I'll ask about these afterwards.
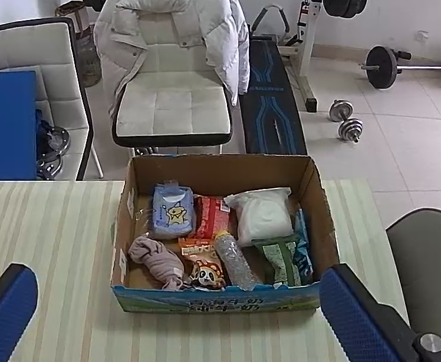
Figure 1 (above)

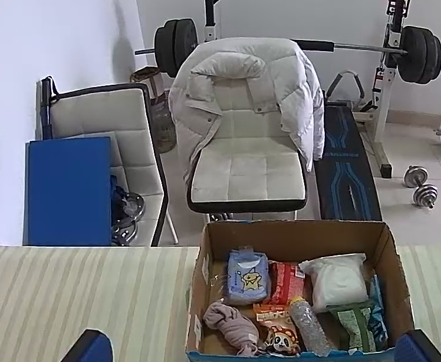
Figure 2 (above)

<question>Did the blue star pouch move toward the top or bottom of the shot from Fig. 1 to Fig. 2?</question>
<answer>bottom</answer>
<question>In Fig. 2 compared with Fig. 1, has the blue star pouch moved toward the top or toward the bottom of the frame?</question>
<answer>toward the bottom</answer>
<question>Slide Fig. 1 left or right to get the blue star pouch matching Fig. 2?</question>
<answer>right</answer>
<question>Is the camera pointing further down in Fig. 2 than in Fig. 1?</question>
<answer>no</answer>
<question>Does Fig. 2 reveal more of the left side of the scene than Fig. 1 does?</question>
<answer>yes</answer>
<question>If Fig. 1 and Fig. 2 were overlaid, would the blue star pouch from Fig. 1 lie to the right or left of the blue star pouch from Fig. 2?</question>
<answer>left</answer>
